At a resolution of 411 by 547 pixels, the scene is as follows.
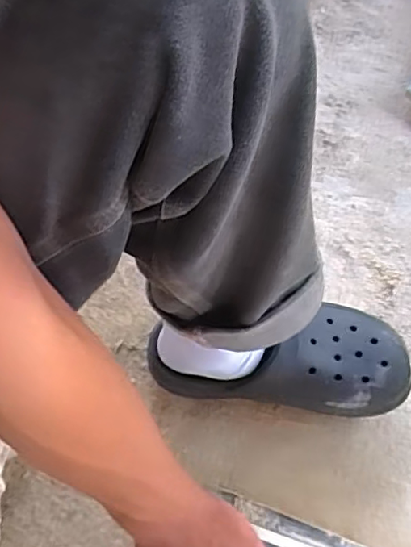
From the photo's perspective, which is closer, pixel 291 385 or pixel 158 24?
pixel 158 24

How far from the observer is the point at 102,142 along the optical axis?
21.2 centimetres

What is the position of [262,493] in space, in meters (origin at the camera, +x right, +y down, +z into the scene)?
(0.059, 0.221, 0.593)

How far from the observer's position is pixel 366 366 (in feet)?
1.845

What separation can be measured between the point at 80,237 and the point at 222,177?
0.071 metres

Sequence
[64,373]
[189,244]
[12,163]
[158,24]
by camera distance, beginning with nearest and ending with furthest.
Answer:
[158,24] → [12,163] → [64,373] → [189,244]

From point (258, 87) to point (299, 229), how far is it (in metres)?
0.142

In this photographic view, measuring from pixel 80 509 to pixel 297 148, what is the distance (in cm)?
48.3

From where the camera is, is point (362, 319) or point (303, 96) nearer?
point (303, 96)

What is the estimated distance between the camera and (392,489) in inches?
23.29

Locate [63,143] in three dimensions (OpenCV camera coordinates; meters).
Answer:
(-0.054, -0.050, 0.216)

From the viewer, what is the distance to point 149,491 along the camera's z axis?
14.43 inches

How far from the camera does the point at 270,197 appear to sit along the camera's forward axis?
32.3cm

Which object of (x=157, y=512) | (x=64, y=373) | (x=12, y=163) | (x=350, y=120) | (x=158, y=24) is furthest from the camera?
(x=350, y=120)

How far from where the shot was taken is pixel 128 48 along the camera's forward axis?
0.180m

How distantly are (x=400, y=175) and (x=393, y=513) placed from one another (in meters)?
0.413

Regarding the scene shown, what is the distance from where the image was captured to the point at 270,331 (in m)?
0.434

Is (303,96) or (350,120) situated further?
(350,120)

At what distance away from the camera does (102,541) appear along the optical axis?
601mm

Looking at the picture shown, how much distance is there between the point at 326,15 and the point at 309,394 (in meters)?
0.629

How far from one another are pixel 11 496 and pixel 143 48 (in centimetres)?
56.9

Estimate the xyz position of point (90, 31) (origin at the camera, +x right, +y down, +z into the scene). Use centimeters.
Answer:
(-3.8, -8.0, 18.0)

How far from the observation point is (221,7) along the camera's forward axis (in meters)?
0.178
